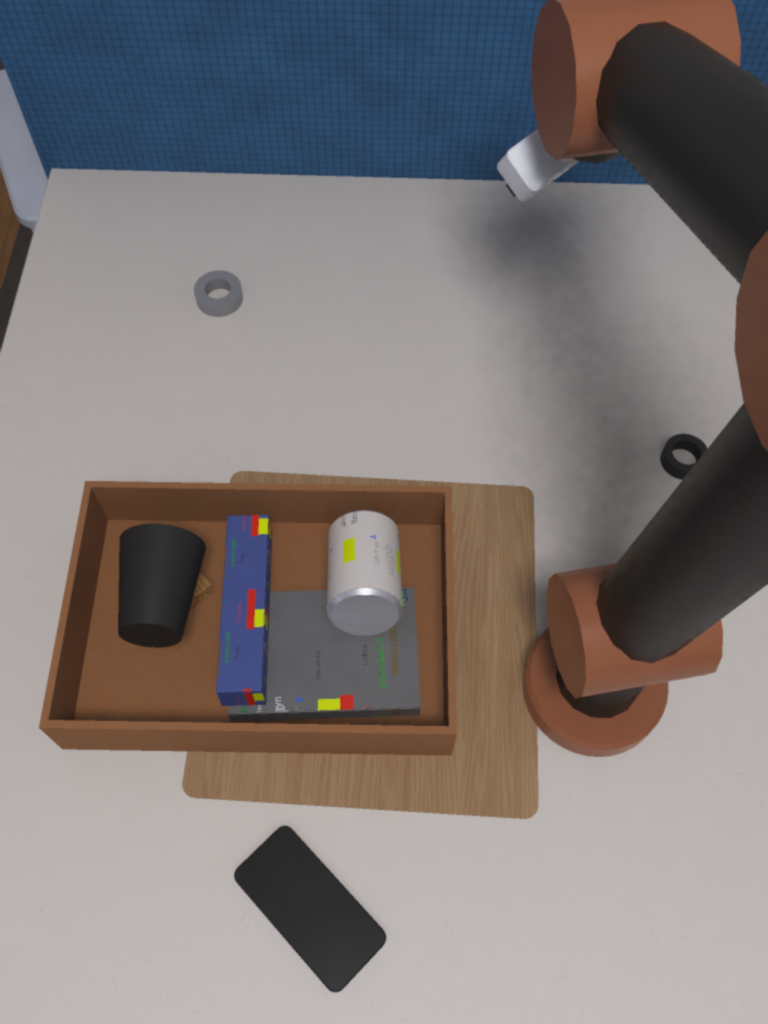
I'd like to know the width of the phone.
=> 7 centimeters.
Order the can seen at [364, 573] and the roll of tape seen at [683, 444] by distance to the camera: which is closest?
=> The can.
Check whether the width of the can seen at [364, 573] is under 11 centimeters. Answer yes or no.
=> Yes.
In the real world, how long is the phone?
=> 14 centimeters.
If I'm looking through this camera, how far away is the phone?
=> 87 centimeters.
How big is the can seen at [364, 573] along its longest side?
=> 13 centimeters.
